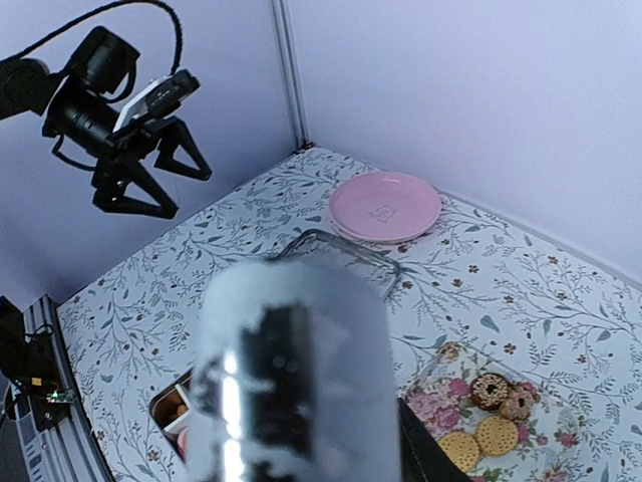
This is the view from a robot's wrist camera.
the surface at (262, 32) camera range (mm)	672
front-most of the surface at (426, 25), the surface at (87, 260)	surface at (426, 25)
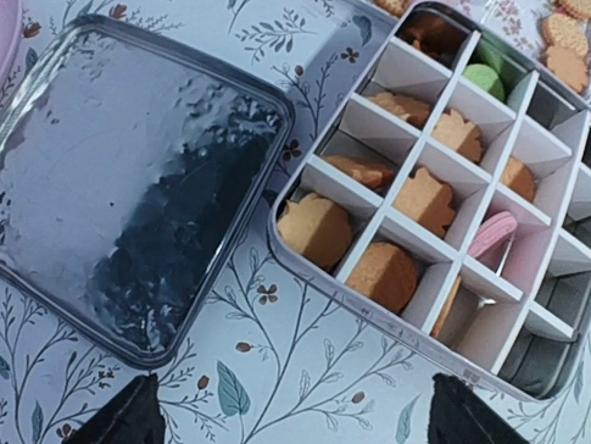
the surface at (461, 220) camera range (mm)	214
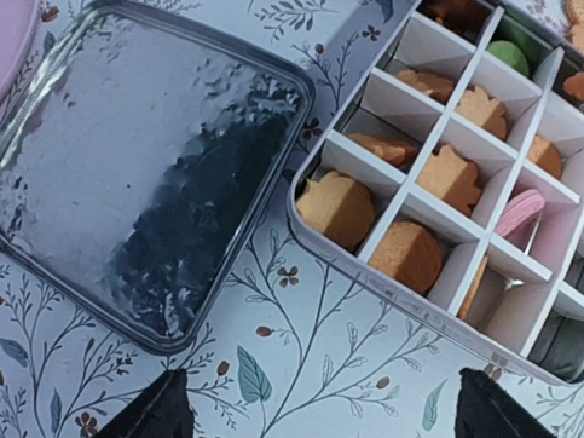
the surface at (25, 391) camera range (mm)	208
